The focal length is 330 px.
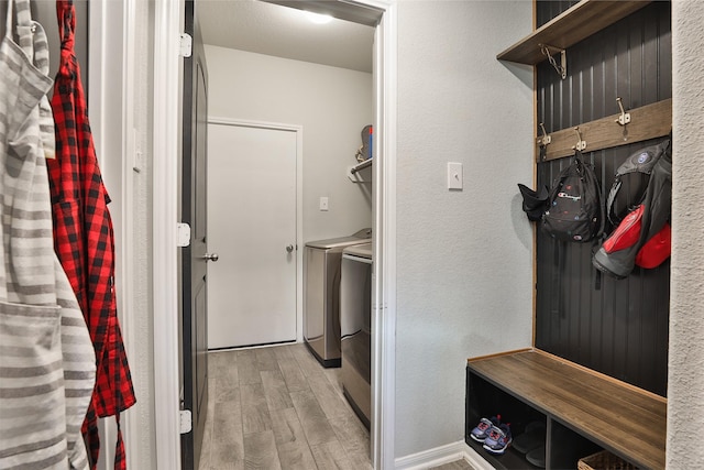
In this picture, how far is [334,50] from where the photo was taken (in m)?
2.90

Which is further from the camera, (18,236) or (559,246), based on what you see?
(559,246)

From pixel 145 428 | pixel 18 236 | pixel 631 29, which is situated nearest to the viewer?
pixel 18 236

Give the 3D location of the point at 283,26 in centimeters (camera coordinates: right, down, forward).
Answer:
(-53, -160, 256)

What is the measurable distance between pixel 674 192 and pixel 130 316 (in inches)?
45.4

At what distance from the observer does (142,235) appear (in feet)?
3.47

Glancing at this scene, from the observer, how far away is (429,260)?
5.02ft

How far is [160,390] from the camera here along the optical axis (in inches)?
47.0

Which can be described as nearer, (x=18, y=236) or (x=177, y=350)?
(x=18, y=236)

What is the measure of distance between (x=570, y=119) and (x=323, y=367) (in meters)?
2.26

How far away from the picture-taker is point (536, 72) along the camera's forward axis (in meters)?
1.73

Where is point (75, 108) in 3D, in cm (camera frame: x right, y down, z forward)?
(-44, -20, 53)

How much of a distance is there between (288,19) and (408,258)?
6.86ft

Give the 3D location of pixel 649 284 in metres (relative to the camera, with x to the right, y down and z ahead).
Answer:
(1.13, 0.19, 1.26)

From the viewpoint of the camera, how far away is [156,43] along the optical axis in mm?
1167

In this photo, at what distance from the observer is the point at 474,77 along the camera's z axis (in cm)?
161

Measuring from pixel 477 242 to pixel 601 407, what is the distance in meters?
0.78

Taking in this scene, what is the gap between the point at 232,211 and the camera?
2.92m

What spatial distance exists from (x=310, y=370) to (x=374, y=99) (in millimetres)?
1997

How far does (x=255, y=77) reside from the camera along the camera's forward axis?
9.76ft

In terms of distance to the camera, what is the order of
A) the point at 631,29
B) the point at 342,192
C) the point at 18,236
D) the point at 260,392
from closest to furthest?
the point at 18,236 → the point at 631,29 → the point at 260,392 → the point at 342,192

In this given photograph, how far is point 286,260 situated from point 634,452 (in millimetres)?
2596
